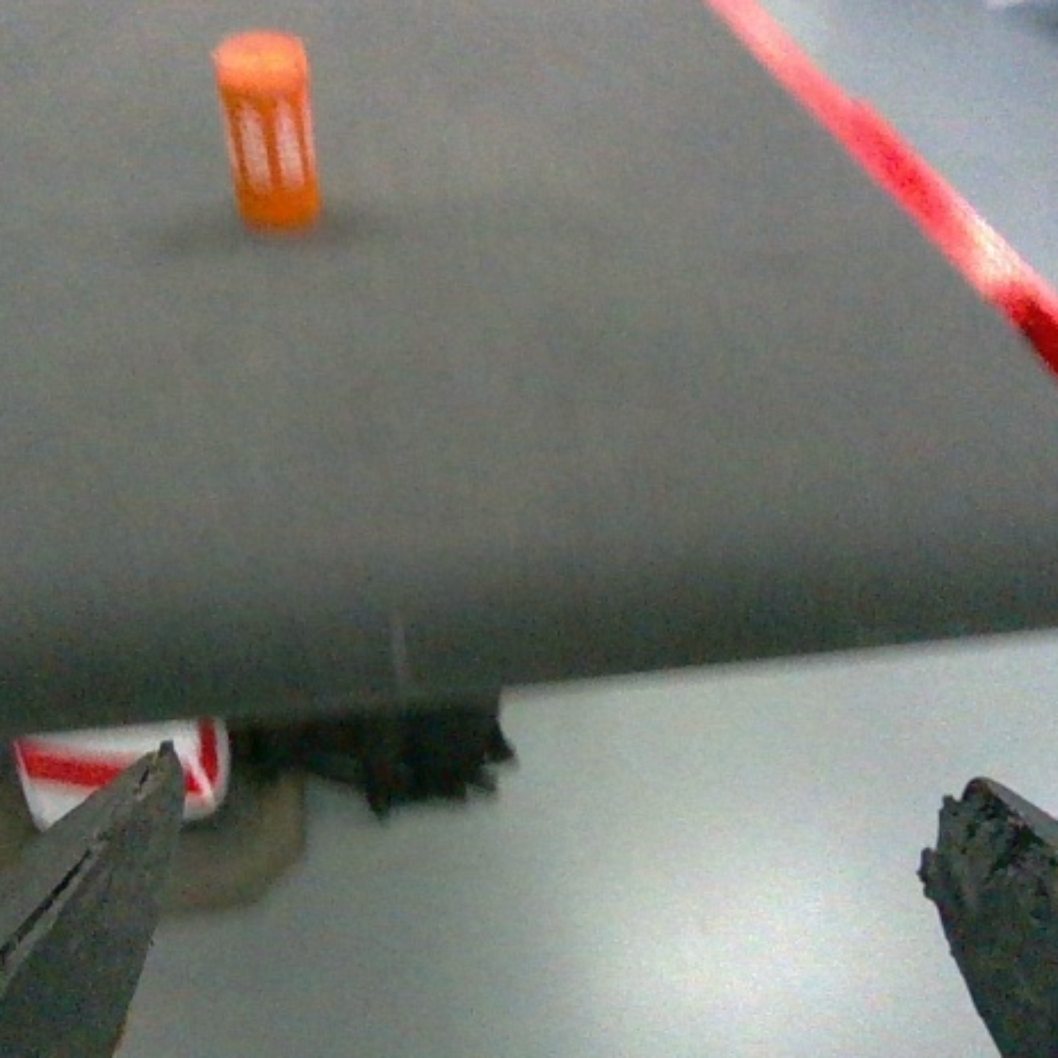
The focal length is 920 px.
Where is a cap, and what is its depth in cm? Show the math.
Position in the image: (261, 62)
Endpoints: (215, 62), (305, 62)
Size in pixels = 305 - 215 = 90 px
Physical size: about 4.2 cm
Distance from the camera = focal length * physical size / size in pixels = 920 * 4.2 / 90 = 42.9 cm
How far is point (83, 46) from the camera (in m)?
0.67
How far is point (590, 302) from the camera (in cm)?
45.6
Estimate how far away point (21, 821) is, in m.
1.14
